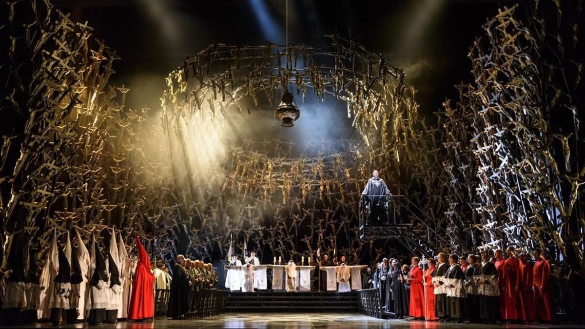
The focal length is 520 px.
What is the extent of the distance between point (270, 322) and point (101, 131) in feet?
20.2

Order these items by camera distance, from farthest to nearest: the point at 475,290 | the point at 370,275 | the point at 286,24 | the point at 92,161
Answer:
1. the point at 370,275
2. the point at 286,24
3. the point at 92,161
4. the point at 475,290

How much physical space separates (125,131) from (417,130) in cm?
1028

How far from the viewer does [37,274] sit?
8281 mm

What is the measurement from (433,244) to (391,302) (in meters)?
4.11

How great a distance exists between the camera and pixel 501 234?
40.9 ft

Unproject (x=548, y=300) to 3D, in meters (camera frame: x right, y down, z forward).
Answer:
(4.43, 2.36, 8.95)

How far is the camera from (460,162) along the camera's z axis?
51.9 feet

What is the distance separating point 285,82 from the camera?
36.4ft

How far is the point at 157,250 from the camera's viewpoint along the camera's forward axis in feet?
65.4

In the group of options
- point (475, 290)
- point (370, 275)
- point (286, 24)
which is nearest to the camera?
point (475, 290)

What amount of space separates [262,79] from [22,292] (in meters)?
6.87

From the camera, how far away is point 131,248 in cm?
1425

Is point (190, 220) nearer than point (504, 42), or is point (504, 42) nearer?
point (504, 42)

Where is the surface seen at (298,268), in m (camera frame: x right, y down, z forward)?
(0.22, 3.81, 18.91)

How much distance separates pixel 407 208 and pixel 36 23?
1253 cm

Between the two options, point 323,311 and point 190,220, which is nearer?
point 323,311

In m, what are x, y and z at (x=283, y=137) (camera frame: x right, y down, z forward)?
(-0.39, -1.15, 22.25)

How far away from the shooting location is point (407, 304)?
500 inches

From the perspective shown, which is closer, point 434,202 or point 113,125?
point 113,125

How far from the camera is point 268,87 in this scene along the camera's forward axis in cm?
1151

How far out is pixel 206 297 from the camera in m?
12.4

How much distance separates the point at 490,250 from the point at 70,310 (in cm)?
966
